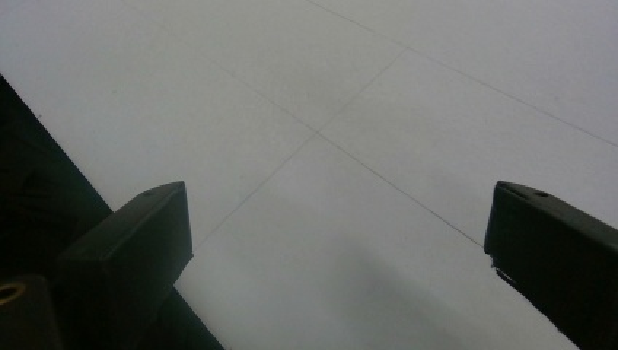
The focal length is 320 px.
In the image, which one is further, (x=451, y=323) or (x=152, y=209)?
(x=451, y=323)

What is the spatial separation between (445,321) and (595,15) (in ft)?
0.76

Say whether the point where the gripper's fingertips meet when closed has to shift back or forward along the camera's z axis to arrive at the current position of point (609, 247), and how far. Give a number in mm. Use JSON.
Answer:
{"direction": "back", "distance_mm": 53}

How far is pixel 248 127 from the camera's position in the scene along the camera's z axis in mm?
193

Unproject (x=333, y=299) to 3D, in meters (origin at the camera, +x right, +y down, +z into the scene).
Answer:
(0.011, 0.056, 0.141)

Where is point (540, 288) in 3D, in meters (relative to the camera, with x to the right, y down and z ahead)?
(0.055, 0.027, 0.075)

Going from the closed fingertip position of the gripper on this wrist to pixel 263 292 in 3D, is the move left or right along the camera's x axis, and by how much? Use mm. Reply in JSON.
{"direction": "left", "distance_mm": 30}

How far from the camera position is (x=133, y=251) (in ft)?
0.22

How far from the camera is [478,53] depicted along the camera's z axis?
0.20m

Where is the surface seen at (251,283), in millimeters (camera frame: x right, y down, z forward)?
(-27, 51, 148)

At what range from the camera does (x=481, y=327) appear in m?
0.13

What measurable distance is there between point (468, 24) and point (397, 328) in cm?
20.5

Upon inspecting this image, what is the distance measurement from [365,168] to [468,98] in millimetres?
79

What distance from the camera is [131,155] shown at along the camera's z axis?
0.19 m

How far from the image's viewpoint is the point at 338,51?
217 millimetres

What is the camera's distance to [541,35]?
208 millimetres

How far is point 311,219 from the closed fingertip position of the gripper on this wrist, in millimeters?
51

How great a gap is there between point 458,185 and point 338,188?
61 mm

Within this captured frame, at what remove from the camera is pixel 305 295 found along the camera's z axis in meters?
0.14

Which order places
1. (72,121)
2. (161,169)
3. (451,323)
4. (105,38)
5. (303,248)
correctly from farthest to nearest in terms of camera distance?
(105,38)
(72,121)
(161,169)
(303,248)
(451,323)

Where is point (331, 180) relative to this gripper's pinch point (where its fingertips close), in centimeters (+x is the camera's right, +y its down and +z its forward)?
(0.4, -0.4, 5.8)

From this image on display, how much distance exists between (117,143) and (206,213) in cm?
8.1

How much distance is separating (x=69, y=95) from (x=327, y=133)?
183mm

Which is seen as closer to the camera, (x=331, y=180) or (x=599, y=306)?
(x=599, y=306)

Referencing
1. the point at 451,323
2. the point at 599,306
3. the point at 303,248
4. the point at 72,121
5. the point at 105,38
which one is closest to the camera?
the point at 599,306

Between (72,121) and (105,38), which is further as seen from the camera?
(105,38)

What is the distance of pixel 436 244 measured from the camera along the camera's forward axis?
0.487ft
